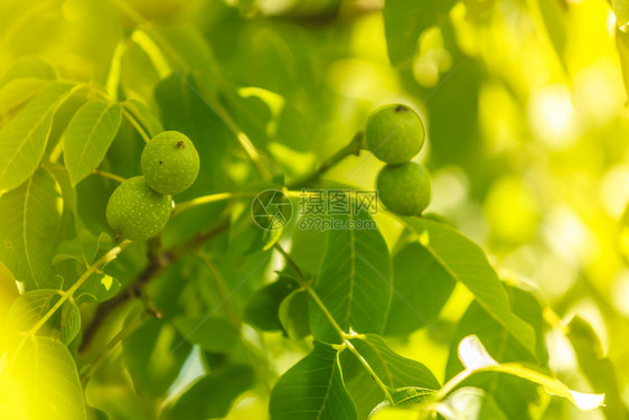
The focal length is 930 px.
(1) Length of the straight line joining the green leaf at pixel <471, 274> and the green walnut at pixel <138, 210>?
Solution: Around 0.221m.
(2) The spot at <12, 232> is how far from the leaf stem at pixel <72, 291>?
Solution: Around 0.068m.
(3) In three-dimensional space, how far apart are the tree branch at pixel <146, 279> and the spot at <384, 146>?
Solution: Around 0.195m.
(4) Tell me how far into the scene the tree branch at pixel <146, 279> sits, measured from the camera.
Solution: Around 0.660m.
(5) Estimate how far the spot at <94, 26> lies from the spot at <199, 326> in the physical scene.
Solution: Around 0.239m.
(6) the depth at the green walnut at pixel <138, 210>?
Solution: Around 0.548m.
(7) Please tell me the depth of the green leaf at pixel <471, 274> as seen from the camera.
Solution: Around 0.610m.
